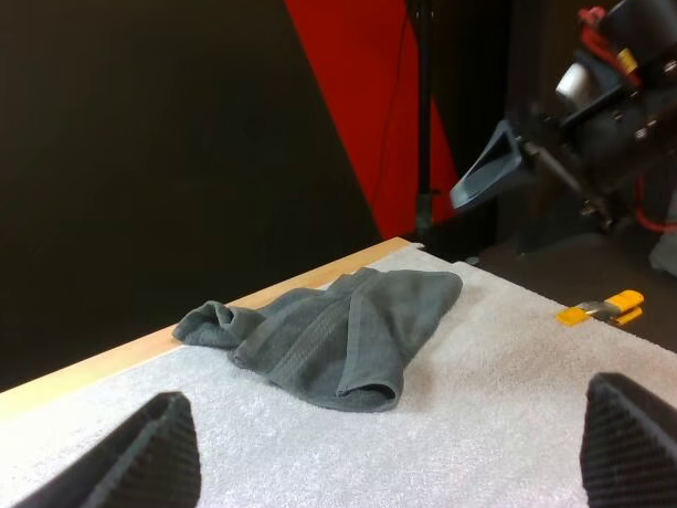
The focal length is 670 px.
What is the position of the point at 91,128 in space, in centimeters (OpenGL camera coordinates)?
(-41.1, 20.8, -114.4)

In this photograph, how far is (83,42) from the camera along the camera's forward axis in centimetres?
109.0

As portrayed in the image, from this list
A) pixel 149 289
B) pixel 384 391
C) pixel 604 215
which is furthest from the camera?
pixel 149 289

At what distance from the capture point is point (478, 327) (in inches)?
32.39

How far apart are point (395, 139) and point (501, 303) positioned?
2.909ft

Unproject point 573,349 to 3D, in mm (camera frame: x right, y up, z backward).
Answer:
(269, -109, -763)

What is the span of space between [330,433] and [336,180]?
0.975 metres

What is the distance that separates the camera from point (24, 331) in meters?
1.179

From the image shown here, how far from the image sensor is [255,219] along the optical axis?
1.444 metres

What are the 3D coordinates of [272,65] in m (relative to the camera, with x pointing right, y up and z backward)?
(-0.131, 0.374, -1.353)

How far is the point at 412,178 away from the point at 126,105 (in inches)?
32.38

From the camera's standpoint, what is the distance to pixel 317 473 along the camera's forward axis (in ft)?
2.011

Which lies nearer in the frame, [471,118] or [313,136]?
[313,136]

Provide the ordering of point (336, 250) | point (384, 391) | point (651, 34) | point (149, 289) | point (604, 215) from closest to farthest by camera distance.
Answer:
point (651, 34) < point (604, 215) < point (384, 391) < point (149, 289) < point (336, 250)

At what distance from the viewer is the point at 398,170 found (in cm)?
172.9

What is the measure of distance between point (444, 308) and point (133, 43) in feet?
2.303

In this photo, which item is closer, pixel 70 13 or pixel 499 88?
pixel 70 13

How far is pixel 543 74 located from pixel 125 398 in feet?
4.285

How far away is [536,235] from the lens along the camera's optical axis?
21.64 inches

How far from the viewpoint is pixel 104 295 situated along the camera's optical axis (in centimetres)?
125.8

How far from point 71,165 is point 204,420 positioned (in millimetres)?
628

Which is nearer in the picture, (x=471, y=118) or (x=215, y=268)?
(x=215, y=268)

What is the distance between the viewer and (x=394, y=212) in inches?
69.59
